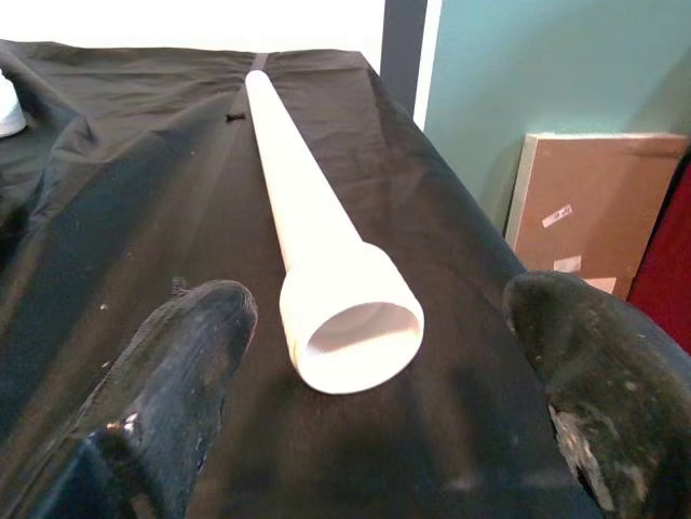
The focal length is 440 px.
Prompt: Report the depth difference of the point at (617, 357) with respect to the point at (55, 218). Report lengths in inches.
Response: About -6.7 in.

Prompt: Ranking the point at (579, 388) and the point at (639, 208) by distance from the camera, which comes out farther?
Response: The point at (639, 208).

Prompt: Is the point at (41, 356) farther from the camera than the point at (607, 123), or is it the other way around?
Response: The point at (607, 123).

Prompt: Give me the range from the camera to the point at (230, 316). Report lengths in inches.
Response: About 3.4 in.

